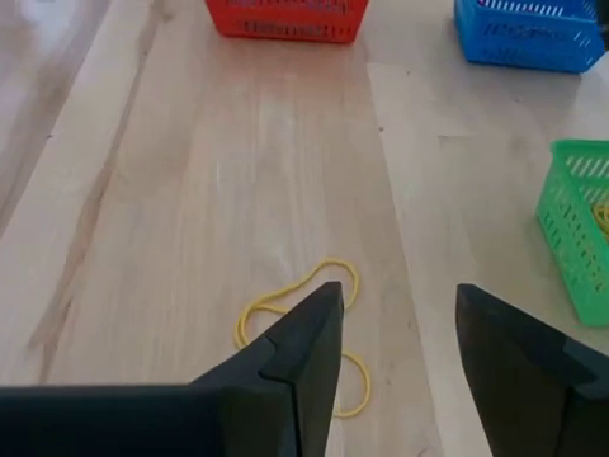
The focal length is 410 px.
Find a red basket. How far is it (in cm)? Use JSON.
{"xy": [242, 20], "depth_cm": 35.5}
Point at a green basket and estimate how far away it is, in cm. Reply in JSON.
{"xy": [595, 165], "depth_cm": 26.8}
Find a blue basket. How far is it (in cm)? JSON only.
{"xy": [539, 33], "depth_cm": 36.4}
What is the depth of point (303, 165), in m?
0.293
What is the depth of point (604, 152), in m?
0.261
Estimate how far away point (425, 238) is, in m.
0.270
